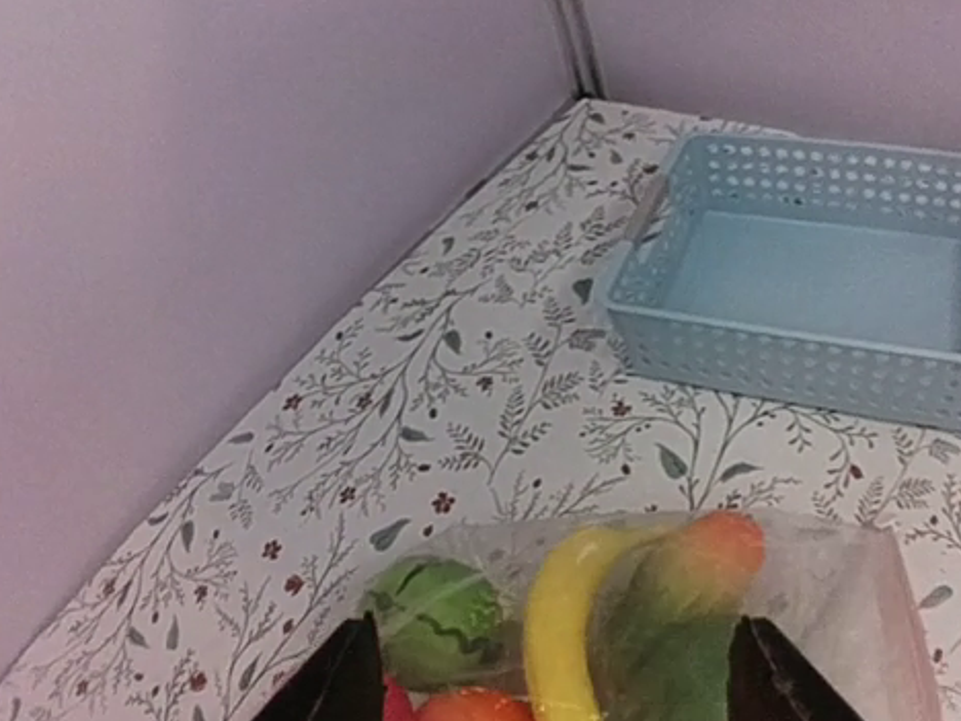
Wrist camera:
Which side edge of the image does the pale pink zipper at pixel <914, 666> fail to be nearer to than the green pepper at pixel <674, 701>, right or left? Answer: left
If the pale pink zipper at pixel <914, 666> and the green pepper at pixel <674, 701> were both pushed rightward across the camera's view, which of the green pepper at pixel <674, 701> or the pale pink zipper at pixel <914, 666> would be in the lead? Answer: the pale pink zipper
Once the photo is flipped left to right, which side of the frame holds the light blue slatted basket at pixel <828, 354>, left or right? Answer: left
